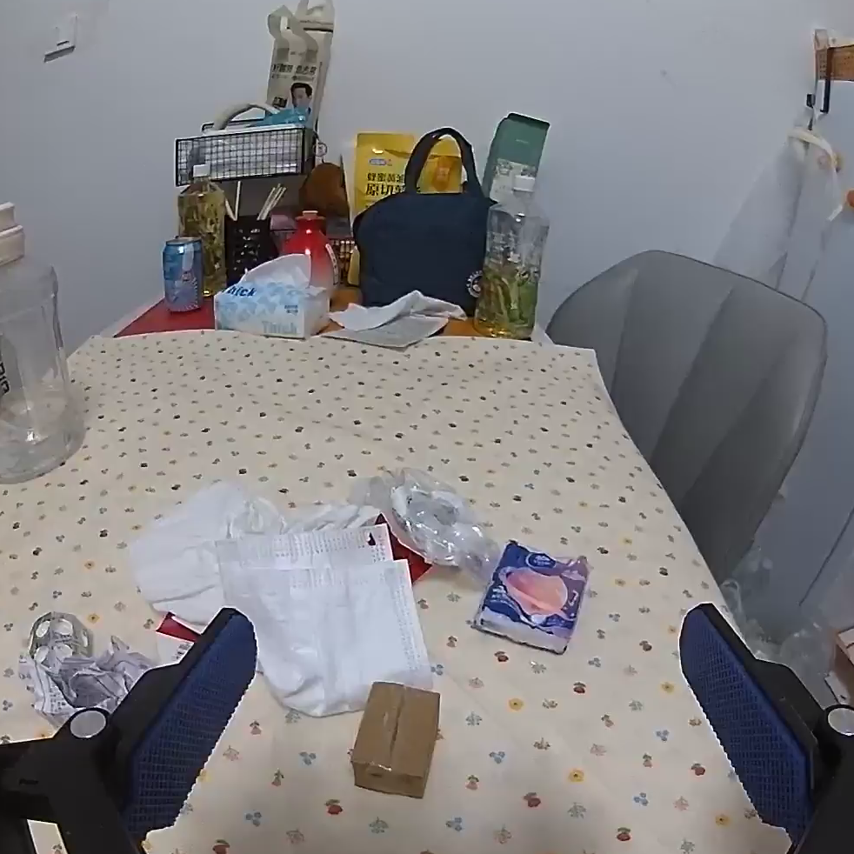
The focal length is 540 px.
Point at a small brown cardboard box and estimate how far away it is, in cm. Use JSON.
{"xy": [395, 743], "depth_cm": 20.3}
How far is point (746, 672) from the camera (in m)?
0.078
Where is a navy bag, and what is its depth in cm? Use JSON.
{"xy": [419, 240], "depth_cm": 73.9}
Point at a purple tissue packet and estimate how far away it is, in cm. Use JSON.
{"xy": [535, 594], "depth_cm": 30.7}
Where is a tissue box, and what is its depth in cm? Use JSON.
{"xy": [255, 307], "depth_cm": 62.6}
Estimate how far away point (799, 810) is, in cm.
5.3
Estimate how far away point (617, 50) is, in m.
0.861
